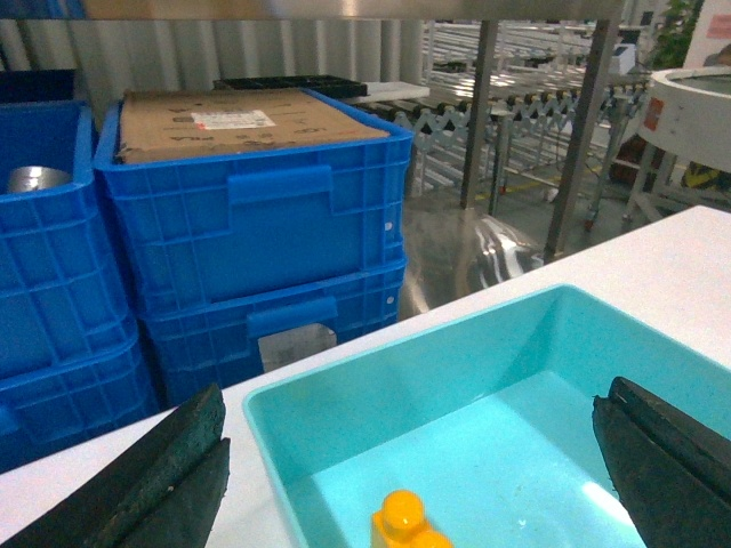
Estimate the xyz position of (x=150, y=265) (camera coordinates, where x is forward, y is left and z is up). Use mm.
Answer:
(457, 223, 20)

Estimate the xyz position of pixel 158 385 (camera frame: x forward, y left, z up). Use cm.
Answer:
(53.3, 25.0, -11.6)

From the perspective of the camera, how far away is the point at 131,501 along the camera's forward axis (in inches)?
2.75

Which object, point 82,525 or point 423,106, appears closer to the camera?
point 82,525

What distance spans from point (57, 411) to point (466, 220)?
4.249ft

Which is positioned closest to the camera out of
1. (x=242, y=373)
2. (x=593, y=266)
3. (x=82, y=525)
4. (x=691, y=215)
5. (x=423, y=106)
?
(x=82, y=525)

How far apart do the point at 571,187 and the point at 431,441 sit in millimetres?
1015

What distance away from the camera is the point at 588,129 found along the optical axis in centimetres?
113.2

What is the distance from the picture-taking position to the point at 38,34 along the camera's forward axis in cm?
151.3

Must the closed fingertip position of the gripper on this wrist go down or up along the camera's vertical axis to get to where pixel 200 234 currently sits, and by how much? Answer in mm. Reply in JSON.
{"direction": "up", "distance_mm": 73}

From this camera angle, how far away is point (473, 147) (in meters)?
1.483

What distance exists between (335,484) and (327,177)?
0.293 metres

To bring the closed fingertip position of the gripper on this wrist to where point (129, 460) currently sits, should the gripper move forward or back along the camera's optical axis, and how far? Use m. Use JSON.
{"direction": "back", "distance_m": 0.025}

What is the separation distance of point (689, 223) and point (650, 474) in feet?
3.071

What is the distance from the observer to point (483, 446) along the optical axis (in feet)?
1.294

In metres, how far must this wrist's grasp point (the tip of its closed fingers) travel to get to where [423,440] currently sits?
0.323

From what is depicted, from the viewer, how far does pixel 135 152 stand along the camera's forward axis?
43.0 centimetres

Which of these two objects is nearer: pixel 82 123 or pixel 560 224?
pixel 82 123

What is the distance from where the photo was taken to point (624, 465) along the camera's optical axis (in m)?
0.094

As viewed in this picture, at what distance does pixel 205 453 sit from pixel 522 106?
2102 mm

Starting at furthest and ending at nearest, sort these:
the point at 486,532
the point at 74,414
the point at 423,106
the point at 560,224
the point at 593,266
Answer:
the point at 423,106 > the point at 560,224 > the point at 593,266 > the point at 74,414 > the point at 486,532

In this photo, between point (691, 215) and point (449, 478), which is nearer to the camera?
point (449, 478)

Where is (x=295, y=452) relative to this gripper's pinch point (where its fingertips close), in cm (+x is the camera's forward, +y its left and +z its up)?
(25.1, 6.9, -10.5)

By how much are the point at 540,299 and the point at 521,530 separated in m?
0.195

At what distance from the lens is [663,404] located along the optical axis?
86mm

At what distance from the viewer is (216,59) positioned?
1.836 m

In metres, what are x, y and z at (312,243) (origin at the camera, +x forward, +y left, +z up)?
(0.524, 0.071, 0.047)
